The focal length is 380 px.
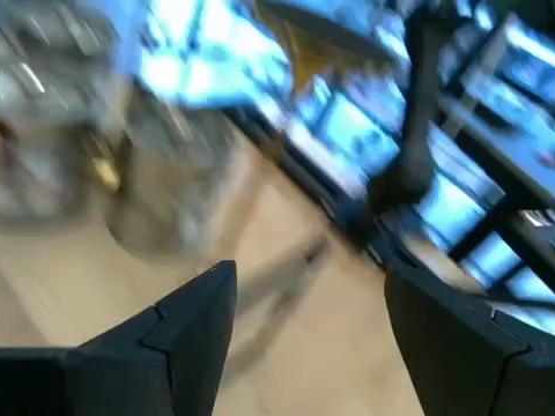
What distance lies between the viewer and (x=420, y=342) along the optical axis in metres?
0.085

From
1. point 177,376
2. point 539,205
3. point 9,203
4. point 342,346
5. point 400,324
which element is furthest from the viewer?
point 539,205

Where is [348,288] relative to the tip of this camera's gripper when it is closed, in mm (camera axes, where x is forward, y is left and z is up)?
(437, -95, -97)

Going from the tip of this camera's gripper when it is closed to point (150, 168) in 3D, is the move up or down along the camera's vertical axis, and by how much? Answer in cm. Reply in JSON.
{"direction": "up", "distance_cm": 4.5}

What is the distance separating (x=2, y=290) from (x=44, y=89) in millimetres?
236

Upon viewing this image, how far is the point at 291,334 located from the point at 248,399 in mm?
98

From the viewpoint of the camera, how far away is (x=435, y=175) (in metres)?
0.555

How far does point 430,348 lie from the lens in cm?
8.0

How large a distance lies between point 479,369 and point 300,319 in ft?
1.388

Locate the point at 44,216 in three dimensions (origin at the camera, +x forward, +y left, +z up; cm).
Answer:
(25.5, 16.0, -0.6)

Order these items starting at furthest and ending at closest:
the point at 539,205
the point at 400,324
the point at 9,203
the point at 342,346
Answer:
the point at 539,205, the point at 342,346, the point at 9,203, the point at 400,324

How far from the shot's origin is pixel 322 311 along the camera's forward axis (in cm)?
49.6

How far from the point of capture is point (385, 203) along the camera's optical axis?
56.9 centimetres

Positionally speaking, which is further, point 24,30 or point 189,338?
point 24,30

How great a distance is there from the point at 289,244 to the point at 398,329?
0.466 m

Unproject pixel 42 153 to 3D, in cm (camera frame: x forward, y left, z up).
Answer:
(22.2, 14.1, 3.3)

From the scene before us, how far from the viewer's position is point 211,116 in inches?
10.74

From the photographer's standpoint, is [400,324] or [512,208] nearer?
[400,324]

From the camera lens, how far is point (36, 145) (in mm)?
216

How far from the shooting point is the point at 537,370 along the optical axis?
2.06 inches

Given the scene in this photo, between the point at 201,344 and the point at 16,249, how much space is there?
21.6 cm

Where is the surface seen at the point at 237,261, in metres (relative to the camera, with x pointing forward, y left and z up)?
(0.496, 0.053, -0.071)

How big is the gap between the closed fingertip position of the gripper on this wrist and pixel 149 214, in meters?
0.174

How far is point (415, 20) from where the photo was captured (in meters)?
0.571

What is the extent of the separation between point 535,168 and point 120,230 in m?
0.922

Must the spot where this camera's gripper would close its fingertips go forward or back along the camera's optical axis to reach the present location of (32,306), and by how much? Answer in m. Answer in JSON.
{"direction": "forward", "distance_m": 0.102}

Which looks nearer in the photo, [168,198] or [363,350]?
[168,198]
